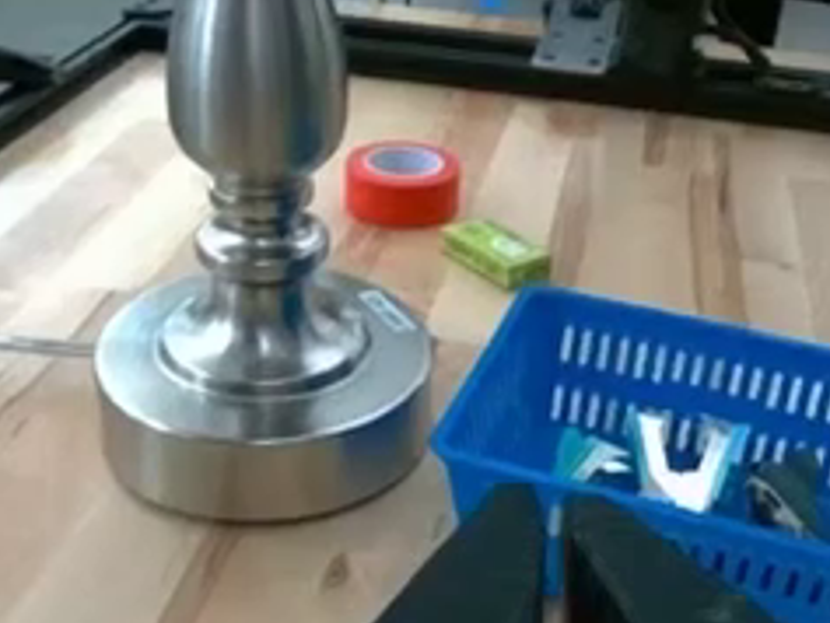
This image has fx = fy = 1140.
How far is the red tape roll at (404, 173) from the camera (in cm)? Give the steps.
Real size ≈ 5.7 cm
Edge pixels: (348, 183), (457, 183)
Size in the image = 457 - 348 = 109 px
Distance from the camera = focal length × real size / size in the image = 1140 × 5.7 / 109 = 59.6 cm
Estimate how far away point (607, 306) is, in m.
0.42
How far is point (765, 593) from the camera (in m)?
0.33
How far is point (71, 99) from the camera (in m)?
0.70
